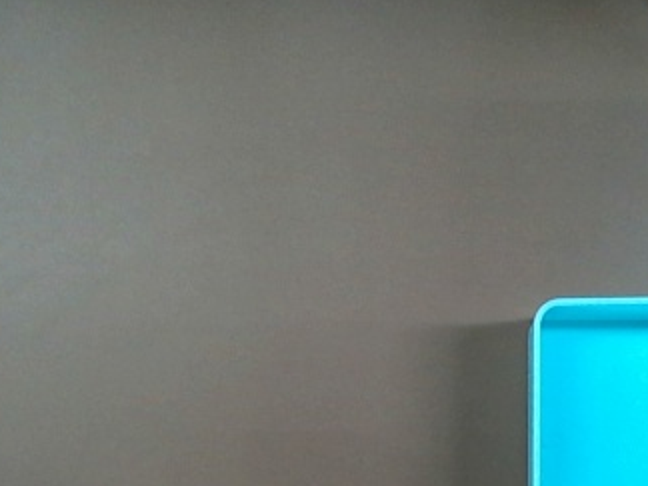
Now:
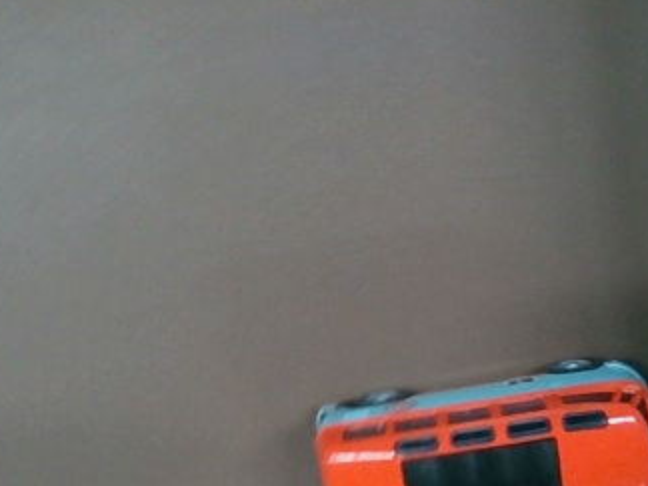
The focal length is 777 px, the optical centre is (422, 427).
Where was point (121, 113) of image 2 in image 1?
[224, 351]
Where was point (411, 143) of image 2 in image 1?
[361, 392]
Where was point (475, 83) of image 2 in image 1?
[397, 371]
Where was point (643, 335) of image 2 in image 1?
out of view
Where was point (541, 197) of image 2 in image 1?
[421, 430]
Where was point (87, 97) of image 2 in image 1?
[210, 340]
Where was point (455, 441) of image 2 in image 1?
out of view
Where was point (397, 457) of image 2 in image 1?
out of view
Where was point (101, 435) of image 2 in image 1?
out of view
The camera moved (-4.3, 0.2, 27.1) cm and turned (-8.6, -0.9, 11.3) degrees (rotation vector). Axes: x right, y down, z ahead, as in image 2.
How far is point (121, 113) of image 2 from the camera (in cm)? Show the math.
In image 1: (224, 351)
Lens distortion: small
Corrected for the turn = (224, 351) rotated by (8.6, 0.9, -11.3) degrees = (210, 272)
Shift in y = 272 - 113 = 159 px
Pixels from centre = 272 - 427 = -155 px
Depth = (focal length * move down - pixels from centre * move ahead) / shift = (777 * 0.2 - (-155) * 27.1) / 159 = (155.4 - (-4200.5)) / 159 = 4355.9 / 159 = 27.4 cm
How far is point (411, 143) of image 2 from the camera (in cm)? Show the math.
In image 1: (361, 392)
Lens distortion: small
Corrected for the turn = (361, 392) rotated by (8.6, 0.9, -11.3) degrees = (355, 286)
Shift in y = 286 - 143 = 143 px
Pixels from centre = 286 - 427 = -141 px
Depth = (focal length * move down - pixels from centre * move ahead) / shift = (777 * 0.2 - (-141) * 27.1) / 143 = (155.4 - (-3821.1)) / 143 = 3976.5 / 143 = 27.8 cm
